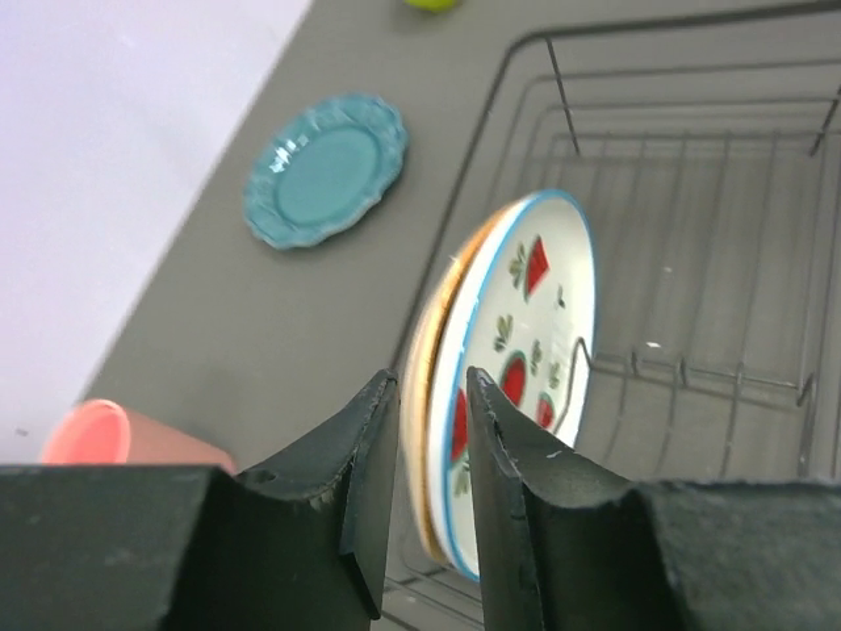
TCP approach distance the salmon-pink cup at (103, 433): 10 centimetres
the salmon-pink cup at (103, 433) offset from gripper (L/R): 26 centimetres to the left
